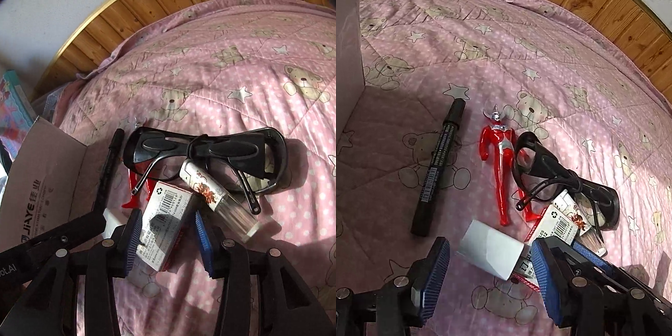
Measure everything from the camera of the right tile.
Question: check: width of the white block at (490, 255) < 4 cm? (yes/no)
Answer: yes

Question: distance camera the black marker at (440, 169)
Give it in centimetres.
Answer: 15.8 cm

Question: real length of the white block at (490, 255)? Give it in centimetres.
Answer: 4.2 cm

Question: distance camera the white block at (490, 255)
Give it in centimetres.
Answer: 13.8 cm

